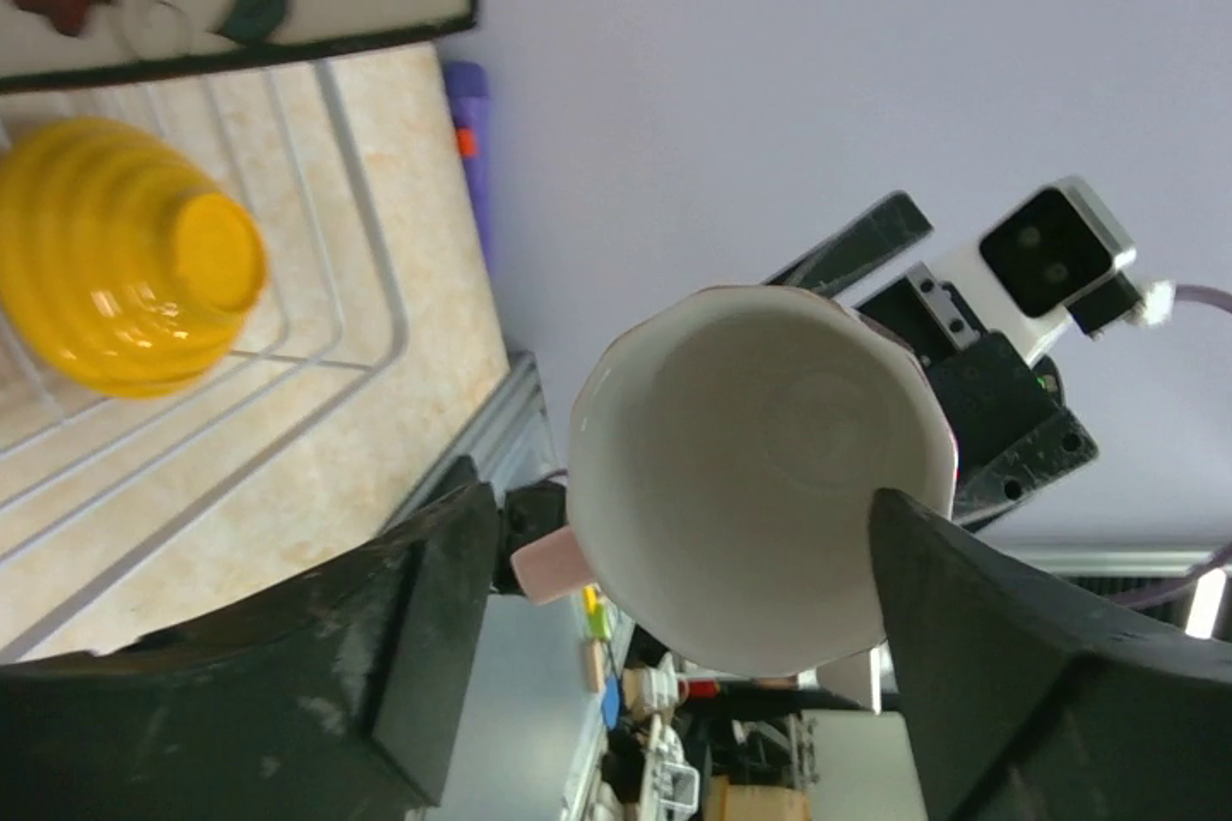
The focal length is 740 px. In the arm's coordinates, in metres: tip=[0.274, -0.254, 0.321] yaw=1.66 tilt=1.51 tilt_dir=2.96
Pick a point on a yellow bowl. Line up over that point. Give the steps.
Yellow bowl: pixel (124, 255)
Spot straight below the gripper: left of the picture
Gap right in the picture ≈ 0.048 m
Gap up in the picture ≈ 0.136 m
Picture right, in the arm's axes = (cos(yaw), sin(yaw)) = (cos(1.66), sin(1.66)) = (-0.089, 0.996)
Picture up, in the arm's axes = (-sin(yaw), cos(yaw)) = (-0.996, -0.089)
Move = gap right * picture right + gap up * picture up = 0.048 * (-0.089, 0.996) + 0.136 * (-0.996, -0.089) = (-0.140, 0.036) m
Goal = tip + move = (0.274, -0.254) + (-0.140, 0.036) = (0.134, -0.218) m
Distance to move = sqrt((-0.140)^2 + 0.036^2) = 0.145 m
Lined up before the move (within 0.02 m)? 0.145 >= 0.02, so no
